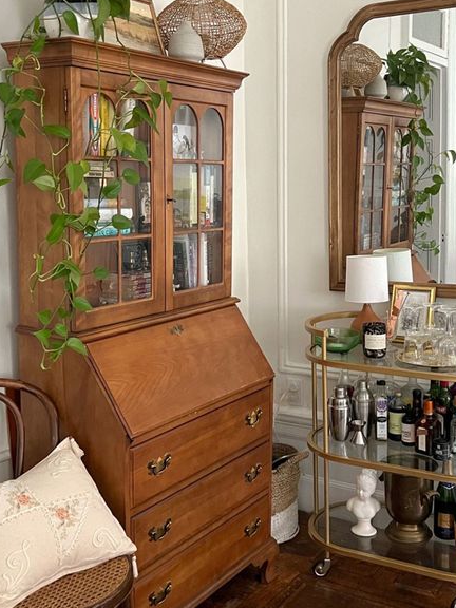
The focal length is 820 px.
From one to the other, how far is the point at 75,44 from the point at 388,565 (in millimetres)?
2036

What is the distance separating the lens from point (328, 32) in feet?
10.9

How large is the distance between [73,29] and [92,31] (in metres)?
0.10

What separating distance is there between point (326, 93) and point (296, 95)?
15 centimetres

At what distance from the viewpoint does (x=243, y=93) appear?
3.57 m

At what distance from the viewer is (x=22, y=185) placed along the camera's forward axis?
238 cm

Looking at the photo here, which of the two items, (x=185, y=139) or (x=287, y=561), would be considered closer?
(x=185, y=139)

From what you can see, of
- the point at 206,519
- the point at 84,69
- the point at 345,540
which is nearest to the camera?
the point at 84,69

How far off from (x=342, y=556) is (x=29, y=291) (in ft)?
5.31

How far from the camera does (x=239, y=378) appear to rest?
279 cm

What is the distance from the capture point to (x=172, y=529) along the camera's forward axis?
2509 mm

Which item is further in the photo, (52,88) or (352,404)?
(352,404)

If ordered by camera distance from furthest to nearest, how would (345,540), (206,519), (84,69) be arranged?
(345,540) > (206,519) > (84,69)

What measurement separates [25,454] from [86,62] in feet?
3.85

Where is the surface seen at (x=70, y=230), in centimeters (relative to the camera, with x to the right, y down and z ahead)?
(-44, -20, 229)

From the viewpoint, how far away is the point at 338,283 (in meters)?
3.39

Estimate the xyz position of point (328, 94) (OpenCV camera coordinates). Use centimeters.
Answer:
(42, -86, 333)

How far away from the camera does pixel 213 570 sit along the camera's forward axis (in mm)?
2724

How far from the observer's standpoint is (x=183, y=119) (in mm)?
2675

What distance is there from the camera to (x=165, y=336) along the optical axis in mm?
2599

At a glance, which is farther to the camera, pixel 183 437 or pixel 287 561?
pixel 287 561

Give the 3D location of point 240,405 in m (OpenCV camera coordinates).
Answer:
(0.04, 0.35, 2.79)

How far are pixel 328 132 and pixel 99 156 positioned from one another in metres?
1.29
